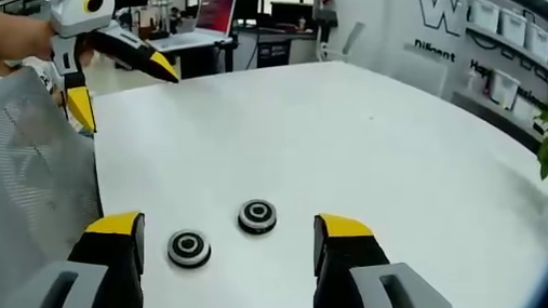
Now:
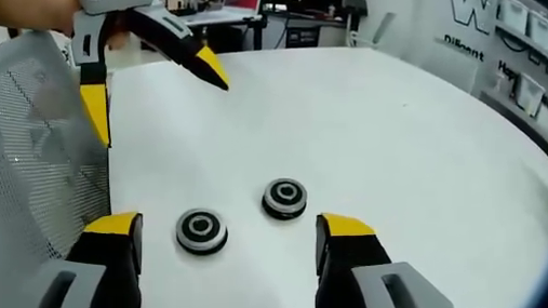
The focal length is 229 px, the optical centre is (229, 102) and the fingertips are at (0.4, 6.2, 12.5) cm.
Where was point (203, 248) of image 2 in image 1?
[191, 262]
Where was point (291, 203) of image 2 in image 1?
[262, 220]
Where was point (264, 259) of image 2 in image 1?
[243, 269]
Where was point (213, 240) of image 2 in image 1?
[199, 255]
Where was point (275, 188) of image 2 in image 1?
[248, 208]
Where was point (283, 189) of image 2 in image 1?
[255, 209]
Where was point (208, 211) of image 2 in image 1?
[193, 231]
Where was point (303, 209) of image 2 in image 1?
[273, 224]
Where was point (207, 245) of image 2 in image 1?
[194, 260]
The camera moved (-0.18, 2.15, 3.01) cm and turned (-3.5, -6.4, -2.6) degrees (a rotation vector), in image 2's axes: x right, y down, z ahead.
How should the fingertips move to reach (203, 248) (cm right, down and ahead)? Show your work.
Match in image 1: (191, 262)
Lens distortion: too large to triangulate
Depth by eye ≈ 15.1 cm
Right of the camera ≈ -2.0 cm
Down from the camera ≈ 11.3 cm
From the fingertips = (right, down, depth) − fingertips = (-2.0, 11.3, 15.1) − (0.4, 6.2, 12.5) = (-2.4, 5.1, 2.6) cm
Between the fingers? no
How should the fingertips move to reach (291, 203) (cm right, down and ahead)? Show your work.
Match in image 1: (262, 220)
Lens distortion: too large to triangulate
Depth by eye ≈ 19.1 cm
Right of the camera ≈ 5.7 cm
Down from the camera ≈ 9.4 cm
From the fingertips = (right, down, depth) − fingertips = (5.7, 9.4, 19.1) − (0.4, 6.2, 12.5) = (5.3, 3.2, 6.6) cm
Between the fingers? no
